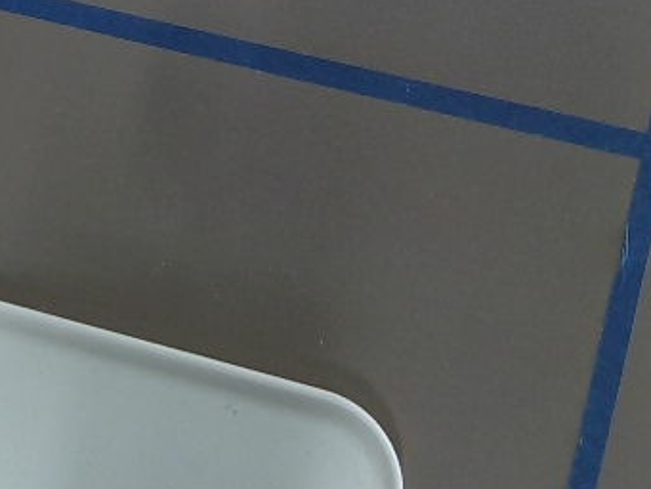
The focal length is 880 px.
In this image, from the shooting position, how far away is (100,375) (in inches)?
12.92

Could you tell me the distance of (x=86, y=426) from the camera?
12.94 inches

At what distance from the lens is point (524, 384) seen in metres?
0.334

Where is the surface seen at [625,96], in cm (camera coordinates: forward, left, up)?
(33.2, -11.0, 5.5)

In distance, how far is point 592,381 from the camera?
335mm

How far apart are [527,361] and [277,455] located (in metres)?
0.097

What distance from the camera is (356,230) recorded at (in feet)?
1.089

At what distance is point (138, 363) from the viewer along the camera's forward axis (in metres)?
0.328

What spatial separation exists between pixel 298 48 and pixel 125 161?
79 millimetres

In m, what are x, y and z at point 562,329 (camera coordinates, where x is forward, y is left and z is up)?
(0.334, -0.085, -0.030)

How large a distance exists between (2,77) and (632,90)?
0.238m

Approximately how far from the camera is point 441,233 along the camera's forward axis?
333mm

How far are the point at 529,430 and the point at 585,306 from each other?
0.049 meters

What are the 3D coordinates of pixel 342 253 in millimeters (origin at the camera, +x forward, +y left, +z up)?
(332, -6, -3)

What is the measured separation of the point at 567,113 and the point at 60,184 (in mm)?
192

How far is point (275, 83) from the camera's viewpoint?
0.330 metres

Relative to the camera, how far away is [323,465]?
0.330 m

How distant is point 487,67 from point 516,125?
0.024 meters
